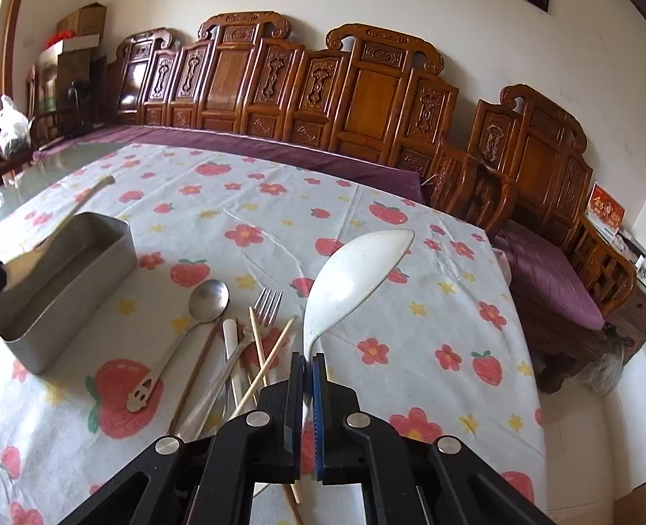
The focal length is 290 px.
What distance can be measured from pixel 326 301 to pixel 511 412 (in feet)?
0.979

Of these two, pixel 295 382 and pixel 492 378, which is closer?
pixel 295 382

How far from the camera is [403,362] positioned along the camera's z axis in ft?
0.944

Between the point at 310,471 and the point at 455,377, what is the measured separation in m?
0.191

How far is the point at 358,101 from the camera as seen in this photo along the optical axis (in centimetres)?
113.4

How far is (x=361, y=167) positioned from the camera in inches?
43.50

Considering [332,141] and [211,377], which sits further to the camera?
[332,141]

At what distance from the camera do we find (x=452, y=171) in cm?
80.1

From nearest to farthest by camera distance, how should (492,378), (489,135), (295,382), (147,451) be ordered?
(147,451) < (295,382) < (492,378) < (489,135)

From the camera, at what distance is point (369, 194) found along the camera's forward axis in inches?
24.33

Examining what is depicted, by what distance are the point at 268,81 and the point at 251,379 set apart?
1357mm

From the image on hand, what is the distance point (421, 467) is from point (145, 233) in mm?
438

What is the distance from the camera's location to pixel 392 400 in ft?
0.816

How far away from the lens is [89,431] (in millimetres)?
152

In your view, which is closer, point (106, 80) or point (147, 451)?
point (147, 451)

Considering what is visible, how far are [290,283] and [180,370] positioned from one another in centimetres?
16.7

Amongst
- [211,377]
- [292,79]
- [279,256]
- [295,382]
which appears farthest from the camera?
[292,79]

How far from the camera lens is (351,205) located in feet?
1.824

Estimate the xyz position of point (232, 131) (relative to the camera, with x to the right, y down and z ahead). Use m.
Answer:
(-0.436, -0.662, 1.288)

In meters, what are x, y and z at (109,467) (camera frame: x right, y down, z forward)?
(-0.168, 0.157, 0.136)

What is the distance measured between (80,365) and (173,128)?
4.805 ft

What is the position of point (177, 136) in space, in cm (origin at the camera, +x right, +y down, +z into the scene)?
(-67.1, -61.6, 115.4)

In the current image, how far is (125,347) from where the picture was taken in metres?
0.228
